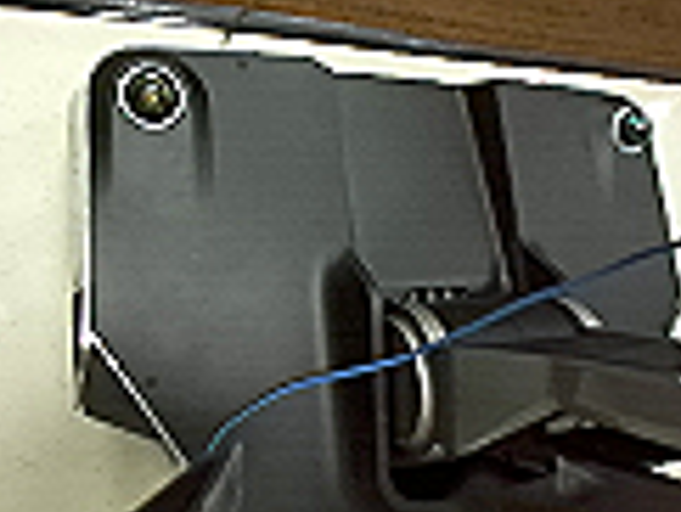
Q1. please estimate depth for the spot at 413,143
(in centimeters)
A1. about 55.7 centimeters

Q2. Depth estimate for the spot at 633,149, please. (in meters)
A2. about 0.630 meters

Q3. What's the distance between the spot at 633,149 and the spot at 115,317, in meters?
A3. about 0.605 meters

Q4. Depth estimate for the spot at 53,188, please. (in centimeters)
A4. about 63.3 centimeters

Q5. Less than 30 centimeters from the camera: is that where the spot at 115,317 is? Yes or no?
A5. no

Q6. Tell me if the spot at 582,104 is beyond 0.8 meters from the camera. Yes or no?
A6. no

